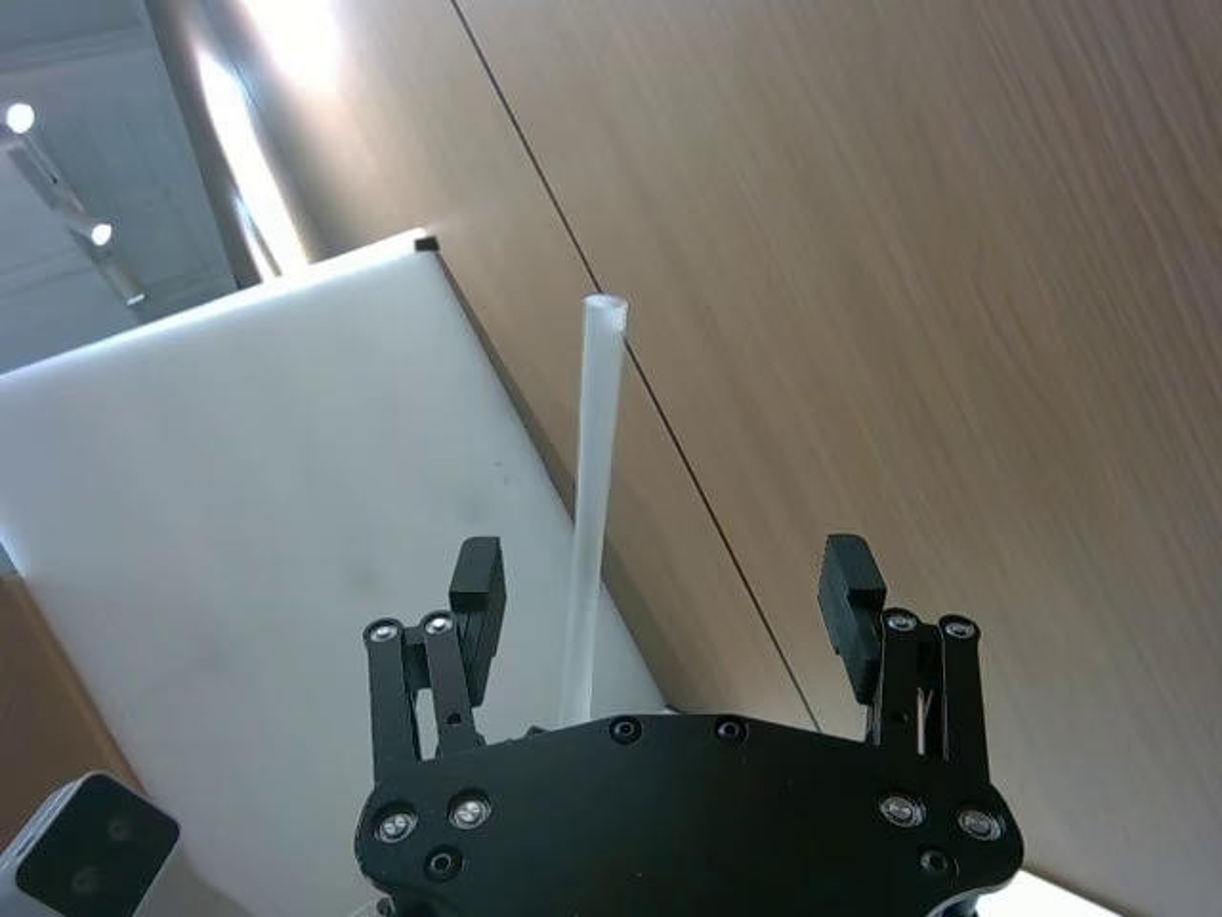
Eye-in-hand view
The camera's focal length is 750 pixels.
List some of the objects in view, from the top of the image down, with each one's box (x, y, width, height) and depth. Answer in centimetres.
- track light: [57, 206, 56, 42], 416.8 cm
- whiteboard: [0, 237, 573, 680], 88.2 cm
- track light: [95, 258, 52, 50], 436.8 cm

